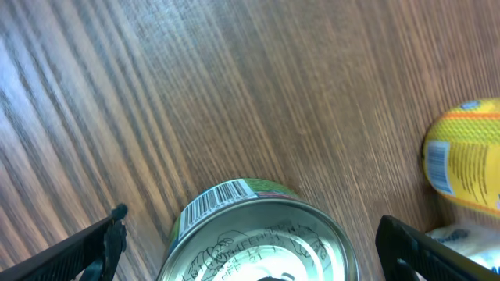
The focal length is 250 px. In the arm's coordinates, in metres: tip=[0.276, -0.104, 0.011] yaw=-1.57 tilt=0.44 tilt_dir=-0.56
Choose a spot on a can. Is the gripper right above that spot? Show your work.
Can: pixel (461, 151)
Spot straight below the gripper: (247, 230)
Error right in the picture ~ 0.105 m
Error up in the picture ~ 0.029 m
Picture right, in the arm's axes = (cos(yaw), sin(yaw)) = (cos(-1.57), sin(-1.57)) = (0.001, -1.000)
Picture up, in the arm's axes = (-sin(yaw), cos(yaw)) = (1.000, 0.001)
Move = error right * picture right + error up * picture up = 0.105 * (0.001, -1.000) + 0.029 * (1.000, 0.001) = (0.029, -0.105) m
Target = tip + move = (0.276, -0.104) + (0.029, -0.105) = (0.305, -0.209) m
Distance to move = sqrt(0.029**2 + (-0.105)**2) = 0.109 m
Lined up (within 0.02 m)? 0.109 >= 0.02, so no
